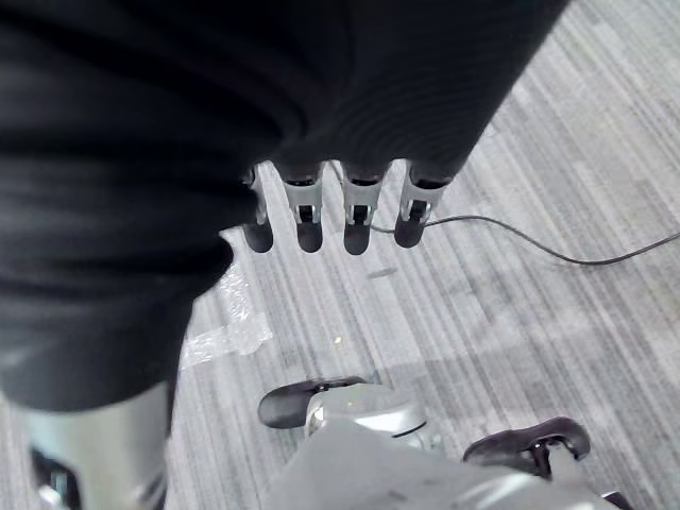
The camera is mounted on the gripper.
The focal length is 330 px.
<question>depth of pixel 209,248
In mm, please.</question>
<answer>69</answer>
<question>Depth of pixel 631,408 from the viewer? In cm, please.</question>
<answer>53.0</answer>
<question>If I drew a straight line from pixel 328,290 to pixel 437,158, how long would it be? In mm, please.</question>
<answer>537</answer>
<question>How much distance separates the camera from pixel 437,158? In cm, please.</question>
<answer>9.7</answer>
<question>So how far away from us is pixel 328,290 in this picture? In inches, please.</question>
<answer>24.8</answer>
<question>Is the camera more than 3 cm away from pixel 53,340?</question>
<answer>Yes.</answer>
